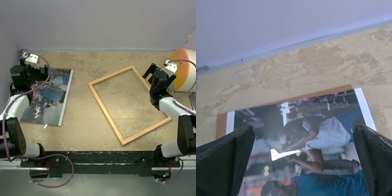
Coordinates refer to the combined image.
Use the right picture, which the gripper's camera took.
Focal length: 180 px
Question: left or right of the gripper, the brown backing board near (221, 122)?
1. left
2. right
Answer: 1

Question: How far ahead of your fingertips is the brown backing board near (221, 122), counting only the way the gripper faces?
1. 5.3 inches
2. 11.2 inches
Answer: 1

